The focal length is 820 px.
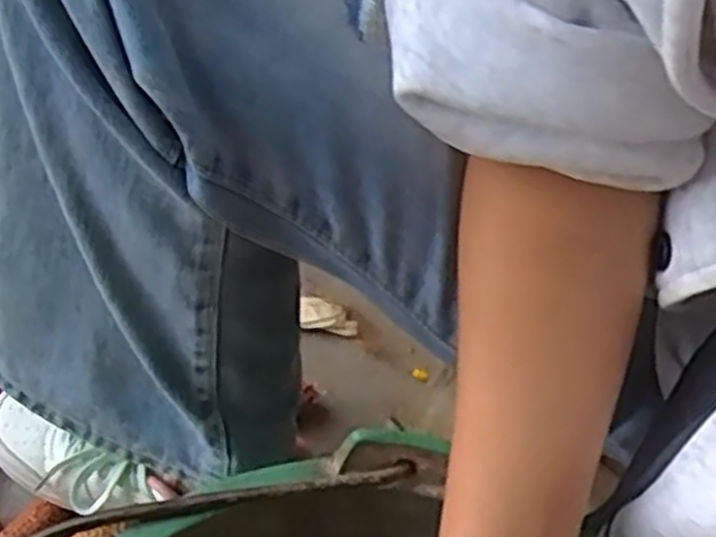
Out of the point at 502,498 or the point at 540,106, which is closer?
the point at 540,106

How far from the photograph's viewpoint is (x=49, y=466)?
52.1cm

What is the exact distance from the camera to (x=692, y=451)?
329mm

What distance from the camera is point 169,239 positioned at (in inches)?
13.90

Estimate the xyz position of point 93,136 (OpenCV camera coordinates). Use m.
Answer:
(-0.109, -0.055, 0.324)

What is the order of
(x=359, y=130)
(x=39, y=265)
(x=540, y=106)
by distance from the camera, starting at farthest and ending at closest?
1. (x=39, y=265)
2. (x=359, y=130)
3. (x=540, y=106)

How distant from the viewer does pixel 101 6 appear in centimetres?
27.6

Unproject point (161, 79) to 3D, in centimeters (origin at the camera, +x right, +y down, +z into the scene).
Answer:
(-7.0, -6.8, 28.6)

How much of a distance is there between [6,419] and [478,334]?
36.1 cm

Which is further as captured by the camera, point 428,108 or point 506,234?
point 506,234

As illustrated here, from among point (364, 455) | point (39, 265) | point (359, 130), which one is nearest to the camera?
point (359, 130)

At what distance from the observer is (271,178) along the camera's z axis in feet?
1.06

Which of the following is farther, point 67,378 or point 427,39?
point 67,378

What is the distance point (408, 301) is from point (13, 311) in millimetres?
226

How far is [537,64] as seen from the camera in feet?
0.85

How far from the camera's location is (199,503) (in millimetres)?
345

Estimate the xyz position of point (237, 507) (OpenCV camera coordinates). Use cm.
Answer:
(-5.3, 10.4, 35.4)

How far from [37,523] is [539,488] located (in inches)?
15.40

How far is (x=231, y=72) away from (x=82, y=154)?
3.22 inches

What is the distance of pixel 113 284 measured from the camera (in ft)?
1.25

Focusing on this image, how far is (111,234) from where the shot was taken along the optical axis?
361 millimetres

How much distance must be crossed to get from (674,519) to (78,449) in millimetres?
346

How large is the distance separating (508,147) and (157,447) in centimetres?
28.0
